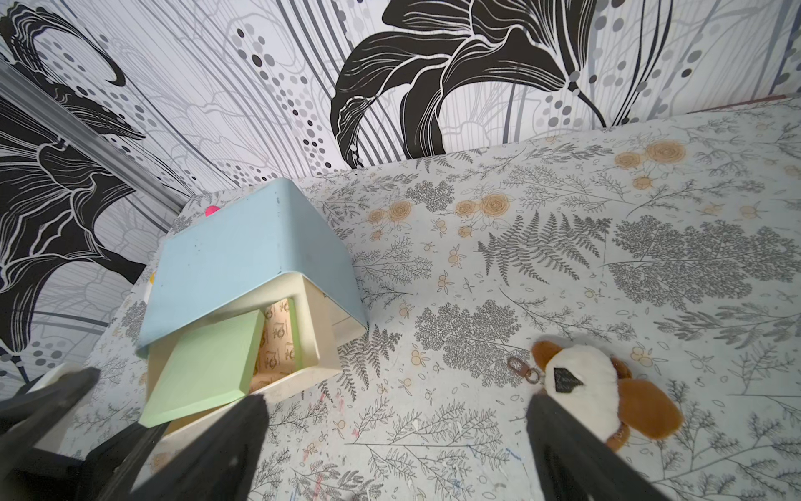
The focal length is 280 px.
If a person has spotted the brown plush at 649,413, is looking rightward in the picture the right advice for finding the light green sticky note at 207,373?
No.

Splitting the image down the middle, would the left piece hold less or more of the light green sticky note at 207,373 than the right piece?
More.

From the middle of the image, which direction, left or right, should a sideways sweep go so that it meets the brown plush at 649,413 on its way to the border?
Right.

